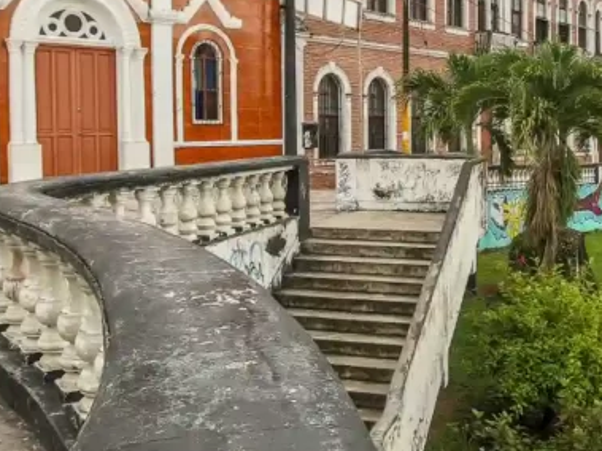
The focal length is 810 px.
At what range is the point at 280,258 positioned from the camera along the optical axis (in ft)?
30.0

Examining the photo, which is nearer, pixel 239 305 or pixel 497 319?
pixel 239 305

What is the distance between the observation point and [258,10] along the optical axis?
1886 centimetres

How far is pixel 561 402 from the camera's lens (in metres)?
8.52

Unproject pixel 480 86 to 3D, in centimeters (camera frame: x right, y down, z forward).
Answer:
(245, -189, 1067)

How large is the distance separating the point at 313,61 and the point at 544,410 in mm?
13700

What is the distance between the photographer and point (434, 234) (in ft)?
33.2

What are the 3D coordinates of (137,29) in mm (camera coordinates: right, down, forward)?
(-3221, -4008, 16940)

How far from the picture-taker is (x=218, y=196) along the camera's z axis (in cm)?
777

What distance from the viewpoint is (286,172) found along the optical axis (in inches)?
370

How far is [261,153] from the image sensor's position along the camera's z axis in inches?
757

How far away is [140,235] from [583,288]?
8496mm

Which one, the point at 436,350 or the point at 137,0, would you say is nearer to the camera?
the point at 436,350

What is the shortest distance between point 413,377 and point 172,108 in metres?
11.6

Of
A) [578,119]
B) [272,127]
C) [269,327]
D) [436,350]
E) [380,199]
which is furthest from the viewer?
[272,127]

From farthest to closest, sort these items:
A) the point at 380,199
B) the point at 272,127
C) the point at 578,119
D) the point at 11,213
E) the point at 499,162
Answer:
1. the point at 272,127
2. the point at 499,162
3. the point at 380,199
4. the point at 578,119
5. the point at 11,213

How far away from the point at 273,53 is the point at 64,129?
17.1 ft

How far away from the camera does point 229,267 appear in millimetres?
2367

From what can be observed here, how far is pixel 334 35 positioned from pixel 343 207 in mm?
9753

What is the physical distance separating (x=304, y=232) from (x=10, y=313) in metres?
5.78

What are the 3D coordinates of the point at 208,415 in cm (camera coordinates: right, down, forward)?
(-14, 30, 137)

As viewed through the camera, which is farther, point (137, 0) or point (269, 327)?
point (137, 0)

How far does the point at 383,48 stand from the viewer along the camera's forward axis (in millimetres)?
22543
